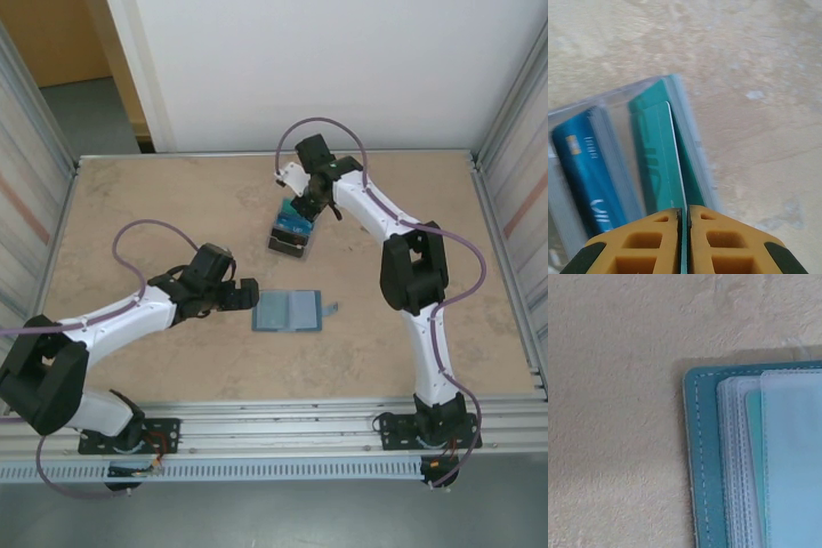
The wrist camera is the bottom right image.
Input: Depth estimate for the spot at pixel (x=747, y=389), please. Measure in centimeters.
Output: 16.9 cm
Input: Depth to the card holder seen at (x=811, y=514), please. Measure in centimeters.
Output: 17.8 cm
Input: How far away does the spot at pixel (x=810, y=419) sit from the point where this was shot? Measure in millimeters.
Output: 178 mm
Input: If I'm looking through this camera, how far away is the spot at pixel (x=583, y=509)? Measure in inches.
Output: 6.2 in
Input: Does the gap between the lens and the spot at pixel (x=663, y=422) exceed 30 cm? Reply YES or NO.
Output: NO
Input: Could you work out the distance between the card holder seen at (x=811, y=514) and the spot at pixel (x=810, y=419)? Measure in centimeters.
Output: 3.4 cm
